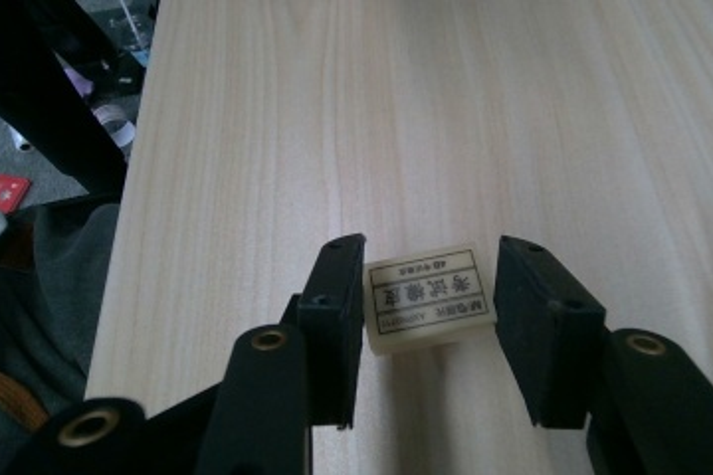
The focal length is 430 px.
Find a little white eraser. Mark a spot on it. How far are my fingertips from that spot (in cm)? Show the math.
Where the fingertips would meet: at (421, 270), depth ≈ 11.2 cm
Little white eraser: at (426, 291), depth ≈ 12.3 cm
Forward = object depth - fingertip depth = 12.3 - 11.2 = 1.1 cm
Right of the fingertips ≈ 0.2 cm
Down from the fingertips ≈ 0.7 cm
Straight-line distance = sqrt(forward^2 + right^2 + down^2) = sqrt(1.1^2 + 0.2^2 + 0.7^2) = 1.3 cm
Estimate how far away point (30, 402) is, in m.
0.209
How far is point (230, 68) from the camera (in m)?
0.181
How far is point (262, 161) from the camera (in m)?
0.161
